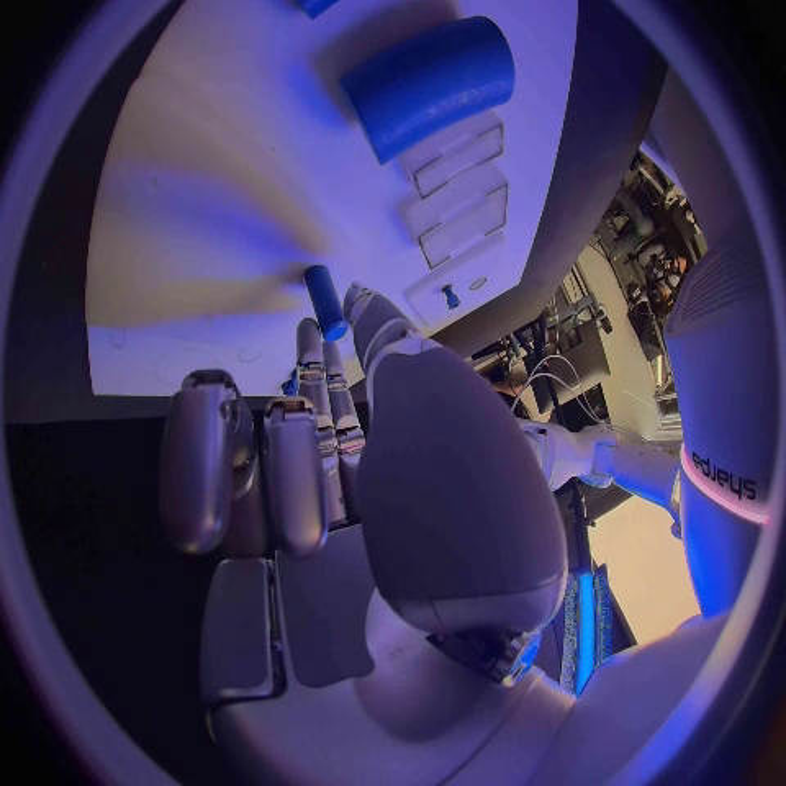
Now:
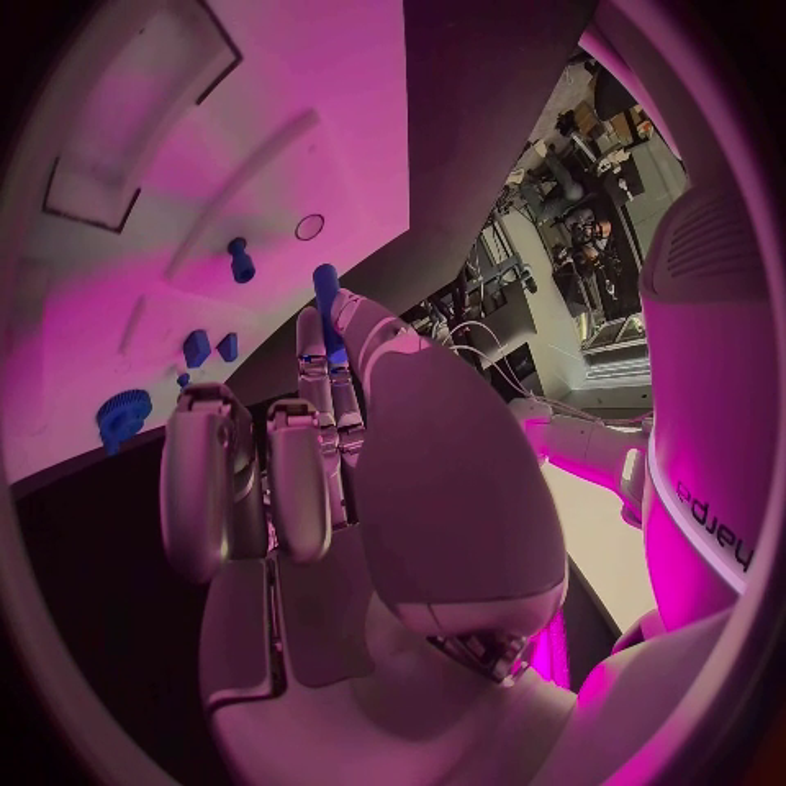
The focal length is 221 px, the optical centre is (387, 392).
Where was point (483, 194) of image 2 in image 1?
[567, 257]
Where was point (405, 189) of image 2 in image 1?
[523, 261]
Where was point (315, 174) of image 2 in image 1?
[490, 257]
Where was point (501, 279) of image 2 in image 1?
[577, 317]
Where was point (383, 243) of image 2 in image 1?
[502, 291]
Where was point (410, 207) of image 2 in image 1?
[522, 270]
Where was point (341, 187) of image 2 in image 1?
[496, 262]
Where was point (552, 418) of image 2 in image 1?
[618, 442]
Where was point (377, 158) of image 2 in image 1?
[515, 248]
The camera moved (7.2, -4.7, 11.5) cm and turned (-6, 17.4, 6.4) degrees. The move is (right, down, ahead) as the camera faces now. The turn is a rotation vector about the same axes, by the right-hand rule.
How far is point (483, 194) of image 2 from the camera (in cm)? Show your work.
In image 1: (567, 257)
Lens distortion: too large to triangulate
Depth by eye ≈ 22.2 cm
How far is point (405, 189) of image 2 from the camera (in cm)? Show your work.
In image 1: (523, 261)
Lens distortion: too large to triangulate
Depth by eye ≈ 15.6 cm
